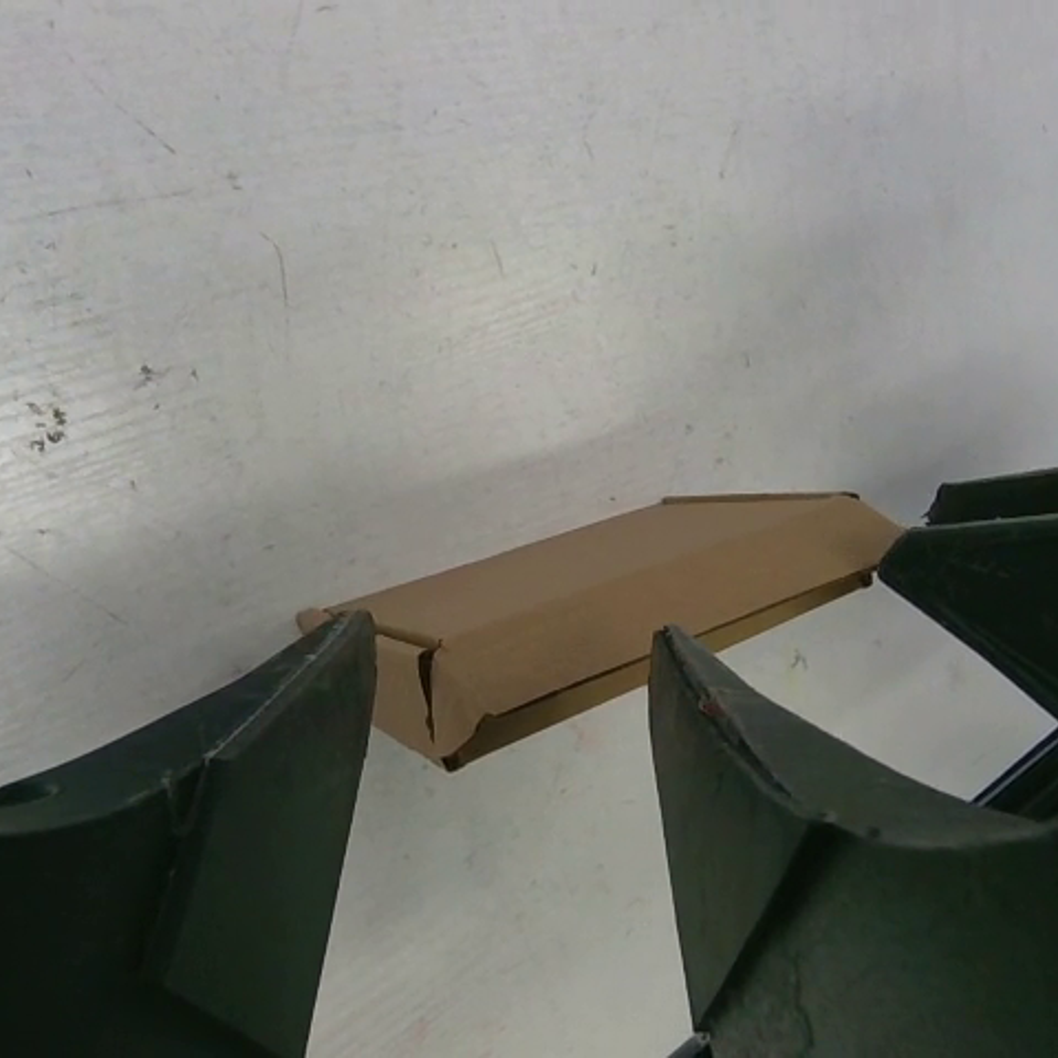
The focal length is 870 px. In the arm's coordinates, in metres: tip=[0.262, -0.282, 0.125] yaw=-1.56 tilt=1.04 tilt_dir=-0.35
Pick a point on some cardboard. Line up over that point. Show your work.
Cardboard: pixel (505, 644)
Where the gripper would land: (385, 623)
Error right in the picture: about 0.016 m
Error up in the picture: about -0.003 m
Picture right, in the arm's axes = (cos(yaw), sin(yaw)) = (cos(-1.56), sin(-1.56)) = (0.011, -1.000)
Picture up, in the arm's axes = (-sin(yaw), cos(yaw)) = (1.000, 0.011)
Move = error right * picture right + error up * picture up = 0.016 * (0.011, -1.000) + (-0.003) * (1.000, 0.011) = (-0.003, -0.016) m
New position = tip + move = (0.262, -0.282) + (-0.003, -0.016) = (0.259, -0.298) m
Distance to move = sqrt((-0.003)^2 + (-0.016)^2) = 0.016 m
Lined up before moving (within 0.02 m)? 0.016 < 0.02, so yes
